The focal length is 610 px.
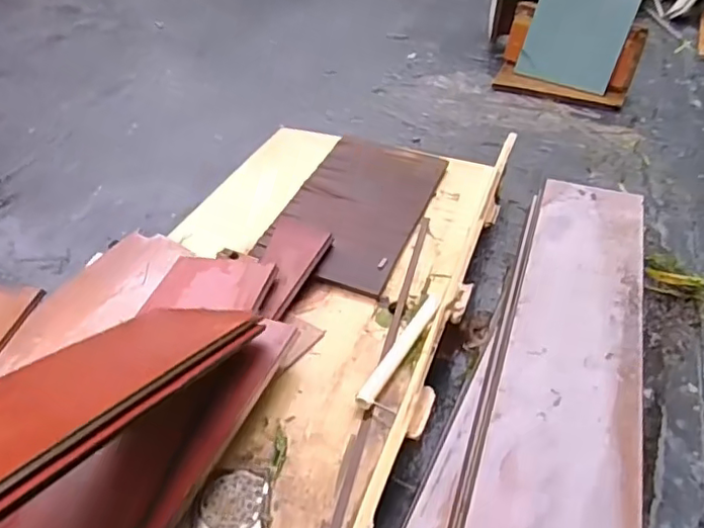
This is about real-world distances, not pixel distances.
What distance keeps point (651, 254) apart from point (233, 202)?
898 millimetres

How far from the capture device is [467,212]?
129.8 cm

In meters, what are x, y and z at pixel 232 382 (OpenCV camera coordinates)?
(-0.174, 0.172, 0.877)

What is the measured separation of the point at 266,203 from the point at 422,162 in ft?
1.22

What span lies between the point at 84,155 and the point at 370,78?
3.144ft

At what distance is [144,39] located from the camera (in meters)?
2.21

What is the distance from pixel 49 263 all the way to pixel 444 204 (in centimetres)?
85.1

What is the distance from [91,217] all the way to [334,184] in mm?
560

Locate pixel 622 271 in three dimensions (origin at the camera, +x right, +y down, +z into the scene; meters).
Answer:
(0.473, 0.013, 1.079)

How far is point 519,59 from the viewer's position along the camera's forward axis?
6.512 ft

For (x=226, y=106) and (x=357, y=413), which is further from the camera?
(x=226, y=106)

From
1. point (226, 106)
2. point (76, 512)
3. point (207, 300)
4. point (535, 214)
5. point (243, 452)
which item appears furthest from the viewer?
point (226, 106)

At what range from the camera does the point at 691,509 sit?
2.890ft

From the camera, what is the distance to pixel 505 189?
148.8cm

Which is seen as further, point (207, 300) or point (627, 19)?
point (627, 19)

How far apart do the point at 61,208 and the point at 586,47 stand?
5.082 feet

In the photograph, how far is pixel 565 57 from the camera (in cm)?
189.0

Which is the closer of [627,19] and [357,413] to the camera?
[357,413]

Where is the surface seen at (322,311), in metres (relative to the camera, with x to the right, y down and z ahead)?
(-0.053, 0.083, 1.076)

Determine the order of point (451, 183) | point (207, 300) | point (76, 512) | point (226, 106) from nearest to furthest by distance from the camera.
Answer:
point (76, 512), point (207, 300), point (451, 183), point (226, 106)

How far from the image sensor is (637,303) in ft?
3.34

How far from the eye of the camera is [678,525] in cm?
86.4

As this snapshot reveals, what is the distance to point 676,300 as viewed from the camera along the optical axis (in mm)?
1217
